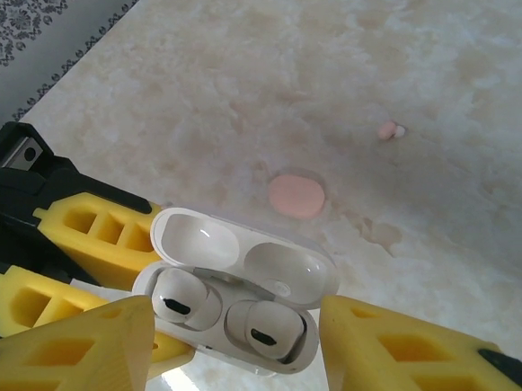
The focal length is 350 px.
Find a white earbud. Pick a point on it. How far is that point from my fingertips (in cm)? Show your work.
Where the fingertips would meet: pixel (237, 312), depth ≈ 9.3 cm
White earbud: pixel (183, 300), depth ≈ 10.1 cm
Ahead = object depth − fingertip depth = 10.1 − 9.3 = 0.8 cm
Right of the fingertips ≈ -1.5 cm
Down from the fingertips ≈ -0.1 cm
Total distance = √(ahead² + right² + down²) = √(0.8² + (-1.5)² + (-0.1)²) = 1.7 cm
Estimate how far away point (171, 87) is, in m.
0.495
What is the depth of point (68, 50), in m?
0.622
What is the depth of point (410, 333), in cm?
7.0
